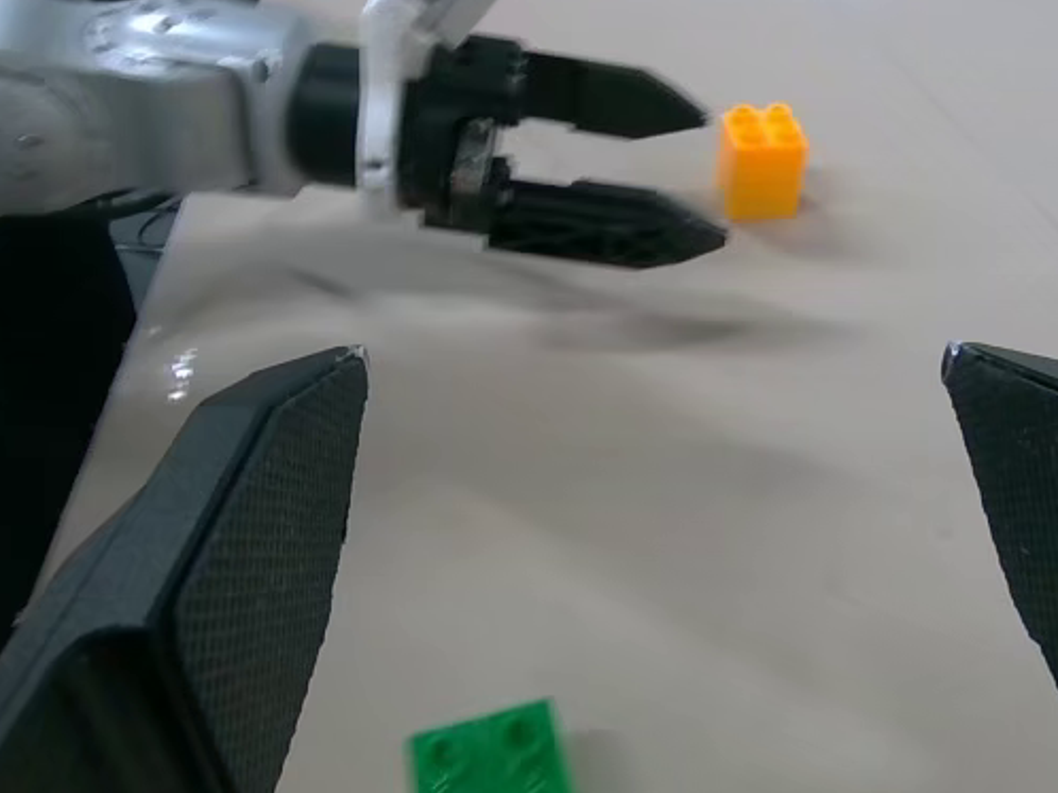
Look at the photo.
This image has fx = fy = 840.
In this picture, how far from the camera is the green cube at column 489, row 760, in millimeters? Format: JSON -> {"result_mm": 166}
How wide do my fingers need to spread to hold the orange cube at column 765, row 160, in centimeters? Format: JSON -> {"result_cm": 4}
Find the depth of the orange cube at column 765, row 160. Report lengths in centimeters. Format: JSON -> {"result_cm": 34}
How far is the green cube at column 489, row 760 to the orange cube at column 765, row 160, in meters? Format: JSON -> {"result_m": 0.25}
